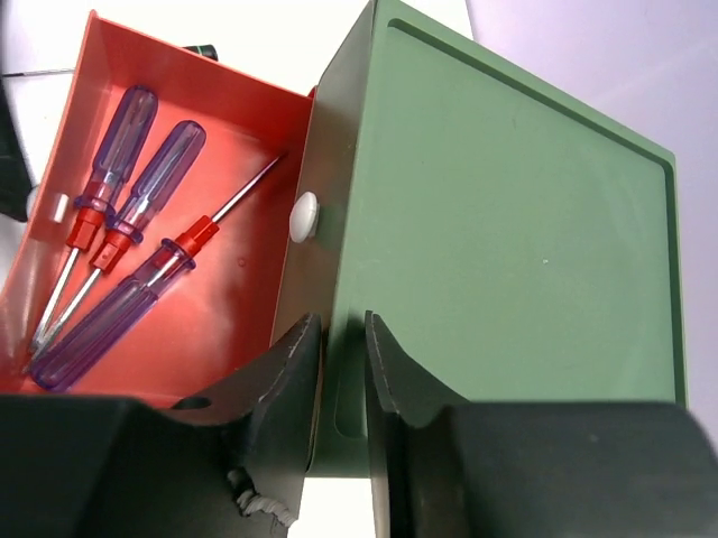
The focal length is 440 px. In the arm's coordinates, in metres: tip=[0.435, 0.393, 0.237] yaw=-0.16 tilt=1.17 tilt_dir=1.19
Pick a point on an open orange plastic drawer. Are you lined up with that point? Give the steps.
Open orange plastic drawer: at (241, 280)
Going straight down, the gripper lands at: (340, 324)
Gap right in the picture ≈ -0.004 m
Gap up in the picture ≈ 0.041 m
Picture right, in the arm's axes = (cos(yaw), sin(yaw)) = (cos(-0.16), sin(-0.16)) = (0.987, -0.159)
Picture up, in the arm's axes = (-sin(yaw), cos(yaw)) = (0.159, 0.987)
Move = gap right × picture right + gap up × picture up = -0.004 × (0.987, -0.159) + 0.041 × (0.159, 0.987) = (0.003, 0.041) m
New position = tip + move = (0.435, 0.393) + (0.003, 0.041) = (0.438, 0.434) m
Length of the move = √(0.003² + 0.041²) = 0.041 m
Lined up (within 0.02 m)? 0.041 ≥ 0.02, so no
